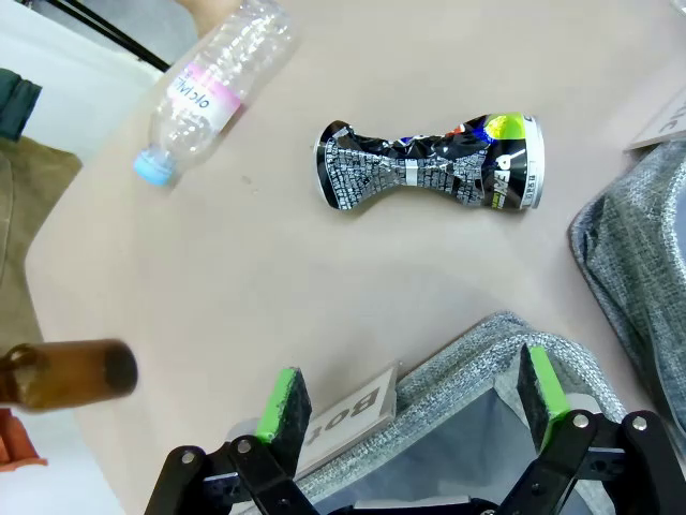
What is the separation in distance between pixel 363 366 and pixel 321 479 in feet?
0.308

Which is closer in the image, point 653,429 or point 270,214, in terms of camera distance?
point 653,429

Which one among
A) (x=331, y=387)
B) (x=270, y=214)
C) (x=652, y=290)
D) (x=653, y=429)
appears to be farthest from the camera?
(x=270, y=214)

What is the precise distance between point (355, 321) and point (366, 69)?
0.187m

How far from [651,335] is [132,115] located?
0.456 m

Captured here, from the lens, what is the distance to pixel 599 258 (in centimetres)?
18.7

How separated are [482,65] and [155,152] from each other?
255mm

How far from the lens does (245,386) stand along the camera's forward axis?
0.269 meters

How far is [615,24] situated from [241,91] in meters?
0.315

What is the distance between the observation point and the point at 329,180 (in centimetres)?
21.4

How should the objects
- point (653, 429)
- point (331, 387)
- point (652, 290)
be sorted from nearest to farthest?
point (653, 429)
point (652, 290)
point (331, 387)

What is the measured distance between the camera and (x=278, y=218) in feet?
0.907

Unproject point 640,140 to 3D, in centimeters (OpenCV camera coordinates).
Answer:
(20.9, -8.7, 20.7)

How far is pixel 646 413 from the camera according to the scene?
3.20 inches

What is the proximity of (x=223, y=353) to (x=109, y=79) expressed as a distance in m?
1.296

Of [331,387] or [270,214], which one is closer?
[331,387]

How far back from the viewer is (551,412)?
94 millimetres

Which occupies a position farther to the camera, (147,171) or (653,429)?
(147,171)

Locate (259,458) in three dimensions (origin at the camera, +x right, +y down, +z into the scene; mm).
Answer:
(-22, 51, 91)

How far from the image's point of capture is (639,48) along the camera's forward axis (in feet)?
0.696

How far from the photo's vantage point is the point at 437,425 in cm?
22.2

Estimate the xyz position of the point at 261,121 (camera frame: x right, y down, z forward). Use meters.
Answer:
(-0.065, -0.112, 0.291)

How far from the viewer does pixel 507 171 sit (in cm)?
18.5
